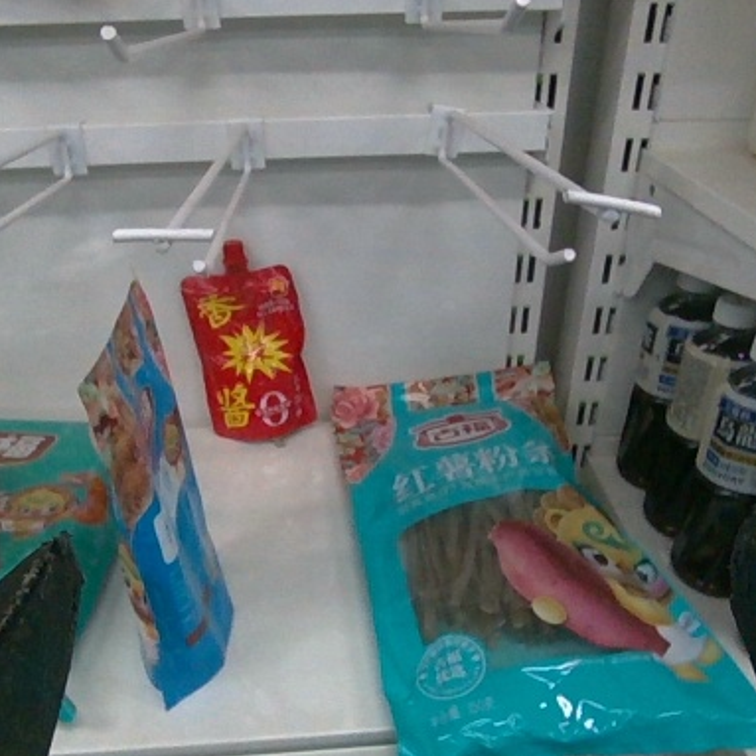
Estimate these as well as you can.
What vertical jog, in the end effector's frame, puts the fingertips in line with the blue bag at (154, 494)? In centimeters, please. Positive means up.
-18.0
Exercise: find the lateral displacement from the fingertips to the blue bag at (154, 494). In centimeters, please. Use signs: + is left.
9.5
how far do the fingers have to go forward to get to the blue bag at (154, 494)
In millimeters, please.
248
